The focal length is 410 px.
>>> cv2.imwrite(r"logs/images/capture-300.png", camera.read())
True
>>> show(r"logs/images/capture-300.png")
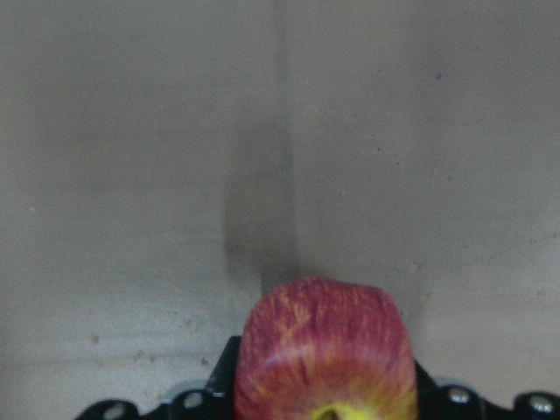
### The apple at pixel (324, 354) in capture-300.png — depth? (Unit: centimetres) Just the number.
11.2

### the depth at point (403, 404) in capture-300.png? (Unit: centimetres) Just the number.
11.2

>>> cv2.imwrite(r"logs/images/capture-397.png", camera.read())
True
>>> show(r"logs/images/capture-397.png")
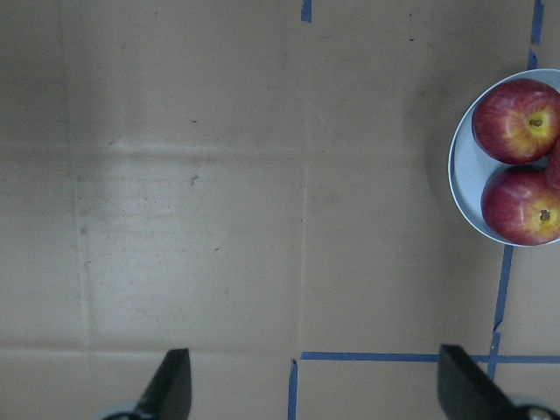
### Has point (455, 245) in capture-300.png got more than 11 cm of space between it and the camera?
yes

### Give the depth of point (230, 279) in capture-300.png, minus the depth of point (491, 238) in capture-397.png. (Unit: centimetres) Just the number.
-25.8

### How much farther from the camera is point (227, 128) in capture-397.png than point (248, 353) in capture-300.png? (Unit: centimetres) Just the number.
31.0

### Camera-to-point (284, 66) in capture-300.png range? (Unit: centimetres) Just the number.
16.1

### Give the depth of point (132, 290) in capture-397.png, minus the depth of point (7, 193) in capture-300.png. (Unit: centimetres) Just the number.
29.8

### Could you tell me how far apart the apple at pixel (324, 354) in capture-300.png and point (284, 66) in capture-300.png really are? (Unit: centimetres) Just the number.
10.9

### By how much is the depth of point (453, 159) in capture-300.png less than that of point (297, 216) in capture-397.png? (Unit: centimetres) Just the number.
28.2

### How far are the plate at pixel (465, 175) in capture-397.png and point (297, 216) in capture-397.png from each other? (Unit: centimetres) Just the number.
18.4

